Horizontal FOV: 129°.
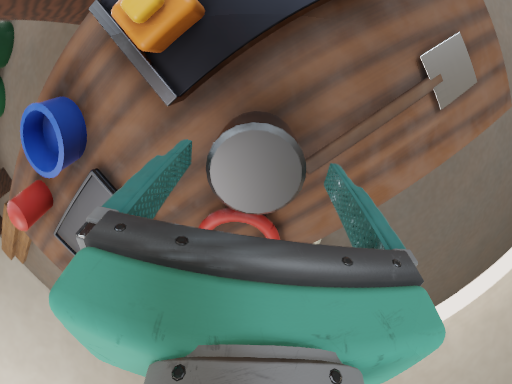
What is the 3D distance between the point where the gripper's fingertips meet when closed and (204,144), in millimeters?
80

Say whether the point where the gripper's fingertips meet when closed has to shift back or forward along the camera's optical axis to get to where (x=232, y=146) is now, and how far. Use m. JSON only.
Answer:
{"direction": "back", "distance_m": 0.024}

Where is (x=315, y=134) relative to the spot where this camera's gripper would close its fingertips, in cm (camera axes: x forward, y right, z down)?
(3.3, 6.2, -3.7)

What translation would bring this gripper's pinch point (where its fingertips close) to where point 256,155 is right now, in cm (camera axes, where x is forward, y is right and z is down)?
(-2.1, -0.4, -0.3)

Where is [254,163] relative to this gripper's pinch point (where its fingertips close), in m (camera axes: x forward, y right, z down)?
(-0.017, -0.005, 0.003)

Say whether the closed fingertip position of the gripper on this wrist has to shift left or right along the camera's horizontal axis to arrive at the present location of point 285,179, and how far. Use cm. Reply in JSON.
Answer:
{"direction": "right", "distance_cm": 2.2}

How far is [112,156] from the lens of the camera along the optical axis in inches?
10.10

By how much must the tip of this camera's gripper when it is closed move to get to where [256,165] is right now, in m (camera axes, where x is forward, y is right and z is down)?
(-0.016, -0.004, 0.005)

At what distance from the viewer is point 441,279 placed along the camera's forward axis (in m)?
1.670

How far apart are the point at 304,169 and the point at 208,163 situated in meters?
0.084

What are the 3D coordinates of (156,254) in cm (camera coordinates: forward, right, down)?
(6.4, -3.1, 1.9)

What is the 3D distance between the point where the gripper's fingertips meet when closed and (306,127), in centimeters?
7.3

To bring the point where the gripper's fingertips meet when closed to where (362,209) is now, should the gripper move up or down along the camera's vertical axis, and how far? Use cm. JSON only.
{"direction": "down", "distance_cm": 3.8}

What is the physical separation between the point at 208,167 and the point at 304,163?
0.083m

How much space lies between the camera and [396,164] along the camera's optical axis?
0.828ft

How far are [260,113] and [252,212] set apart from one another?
99 millimetres

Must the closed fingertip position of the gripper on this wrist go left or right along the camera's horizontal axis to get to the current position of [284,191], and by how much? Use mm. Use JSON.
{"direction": "right", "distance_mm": 21}

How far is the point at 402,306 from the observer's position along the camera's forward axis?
56 mm

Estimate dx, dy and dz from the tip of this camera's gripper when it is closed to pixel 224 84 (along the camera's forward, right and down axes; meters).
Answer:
(0.009, -0.037, -0.084)

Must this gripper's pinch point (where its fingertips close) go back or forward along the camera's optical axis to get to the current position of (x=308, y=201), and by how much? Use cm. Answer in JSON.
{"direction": "forward", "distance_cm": 7.6}
